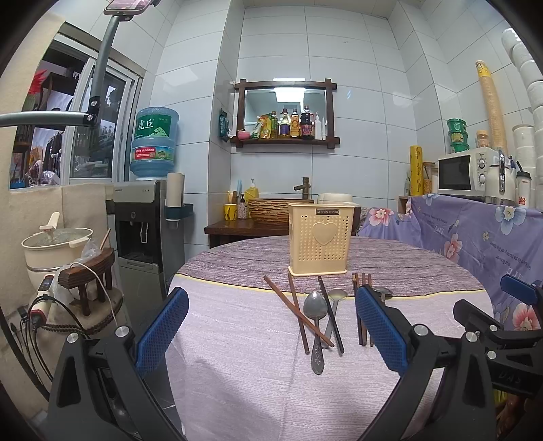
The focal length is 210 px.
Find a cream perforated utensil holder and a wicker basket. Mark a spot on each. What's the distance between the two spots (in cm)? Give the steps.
Cream perforated utensil holder: at (319, 228), depth: about 43.0 cm
Wicker basket: at (264, 210), depth: about 108.9 cm
Difference in the image plane: about 16.6 cm
Depth difference = 108.9 - 43.0 = 65.9 cm
Straight-line distance = sqrt(difference in the image plane^2 + depth difference^2) = sqrt(16.6^2 + 65.9^2) = 68.0 cm
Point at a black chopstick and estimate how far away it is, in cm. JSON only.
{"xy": [340, 345], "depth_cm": 21.4}
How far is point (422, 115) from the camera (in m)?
1.121
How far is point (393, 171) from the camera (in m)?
1.356
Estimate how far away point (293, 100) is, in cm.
136.5
